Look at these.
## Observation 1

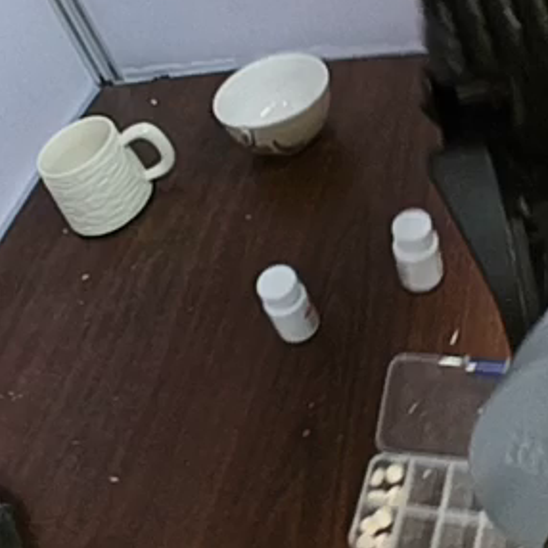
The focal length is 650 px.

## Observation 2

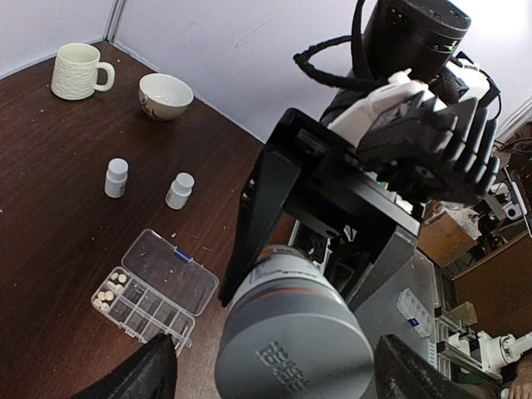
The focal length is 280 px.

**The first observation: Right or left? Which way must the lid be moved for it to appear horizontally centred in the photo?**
left

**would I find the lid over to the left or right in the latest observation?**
left

